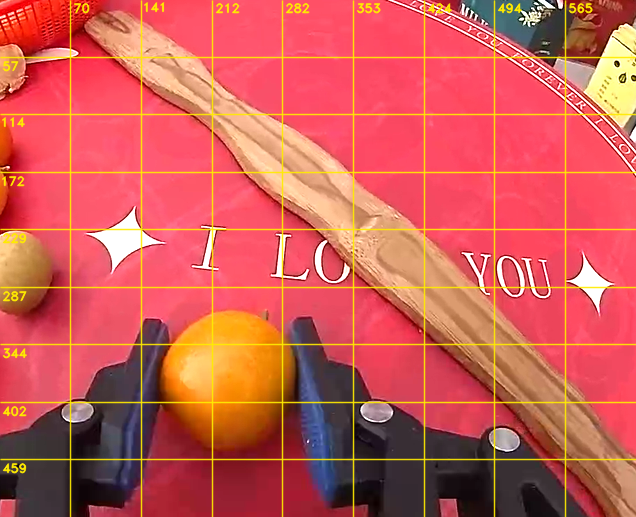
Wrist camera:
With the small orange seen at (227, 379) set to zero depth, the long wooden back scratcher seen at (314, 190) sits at 64 mm.
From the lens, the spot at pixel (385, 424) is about 79 mm away.
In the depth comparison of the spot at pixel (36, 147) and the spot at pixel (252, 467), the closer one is the spot at pixel (252, 467).
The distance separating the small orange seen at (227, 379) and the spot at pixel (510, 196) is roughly 150 mm.
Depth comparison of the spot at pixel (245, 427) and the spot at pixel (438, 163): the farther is the spot at pixel (438, 163).
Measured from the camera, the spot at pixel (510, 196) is 182 mm away.
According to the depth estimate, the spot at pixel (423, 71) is 228 mm from the camera.
